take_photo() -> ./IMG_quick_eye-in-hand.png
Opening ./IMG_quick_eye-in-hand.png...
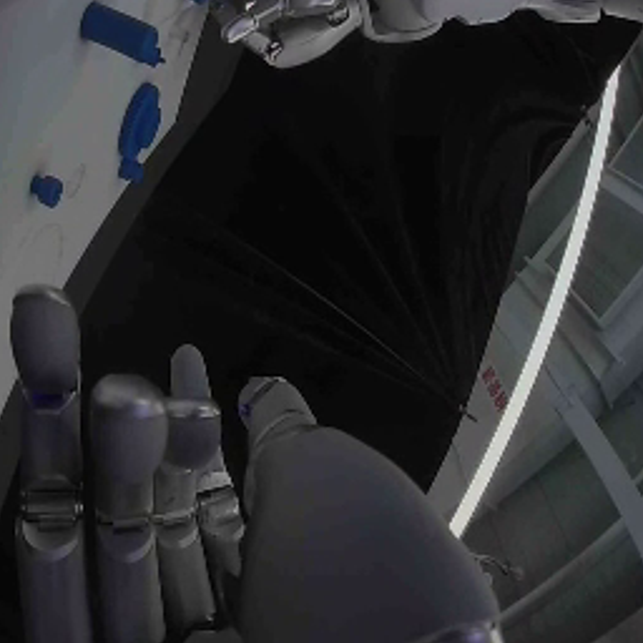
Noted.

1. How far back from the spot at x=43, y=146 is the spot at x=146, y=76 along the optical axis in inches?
The gap is 4.9 in.
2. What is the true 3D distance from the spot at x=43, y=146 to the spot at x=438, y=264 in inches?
Estimated: 46.1 in.
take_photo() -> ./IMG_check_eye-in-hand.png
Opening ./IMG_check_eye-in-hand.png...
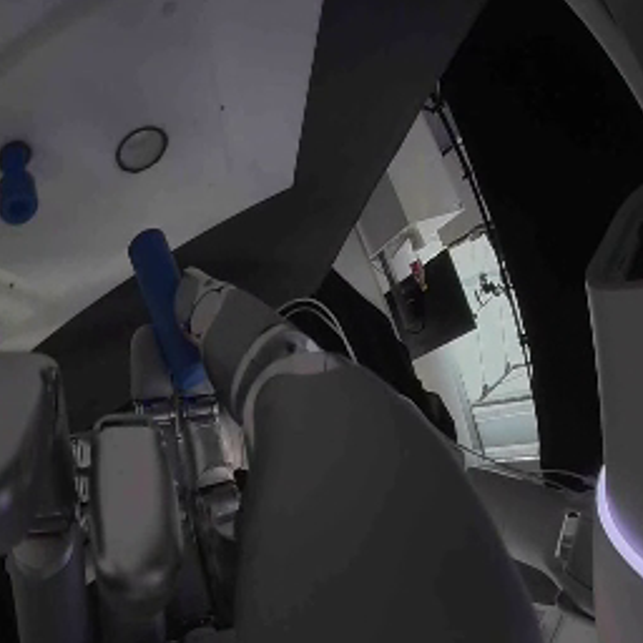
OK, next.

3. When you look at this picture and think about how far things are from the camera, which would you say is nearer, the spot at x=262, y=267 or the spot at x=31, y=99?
The closer one is the spot at x=31, y=99.
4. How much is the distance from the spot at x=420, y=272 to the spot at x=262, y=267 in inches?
They're about 57.0 in apart.
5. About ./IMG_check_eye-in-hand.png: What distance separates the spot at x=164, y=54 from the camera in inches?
I'd say 3.8 in.
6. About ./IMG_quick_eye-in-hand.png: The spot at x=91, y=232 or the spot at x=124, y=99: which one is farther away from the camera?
That would be the spot at x=91, y=232.
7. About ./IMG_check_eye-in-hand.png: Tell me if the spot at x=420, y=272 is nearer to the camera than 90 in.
Yes
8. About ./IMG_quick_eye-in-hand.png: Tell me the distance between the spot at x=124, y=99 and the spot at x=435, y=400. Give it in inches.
About 53.0 in apart.
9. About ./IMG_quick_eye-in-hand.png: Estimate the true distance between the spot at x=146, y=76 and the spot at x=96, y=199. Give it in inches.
3.9 in
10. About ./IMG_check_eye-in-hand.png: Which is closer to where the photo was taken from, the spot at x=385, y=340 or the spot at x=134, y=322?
The spot at x=134, y=322, I think.
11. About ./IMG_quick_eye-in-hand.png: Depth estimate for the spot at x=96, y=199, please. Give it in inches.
I'd say 10.4 in.
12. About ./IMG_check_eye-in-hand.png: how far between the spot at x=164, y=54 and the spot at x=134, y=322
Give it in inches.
approx 9.3 in
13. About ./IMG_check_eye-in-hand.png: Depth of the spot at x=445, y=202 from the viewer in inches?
The depth is 65.7 in.
